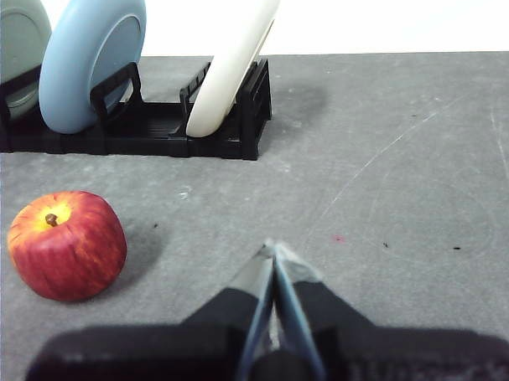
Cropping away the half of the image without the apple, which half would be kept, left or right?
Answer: left
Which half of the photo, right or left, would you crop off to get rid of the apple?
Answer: left
